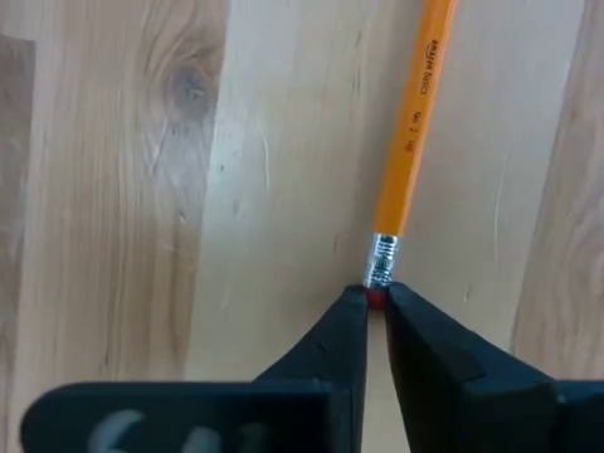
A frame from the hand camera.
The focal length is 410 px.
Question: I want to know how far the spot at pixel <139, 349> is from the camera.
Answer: 10.3 cm

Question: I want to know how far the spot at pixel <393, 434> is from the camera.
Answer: 10.4 cm

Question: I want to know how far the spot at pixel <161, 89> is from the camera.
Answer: 9.9 cm

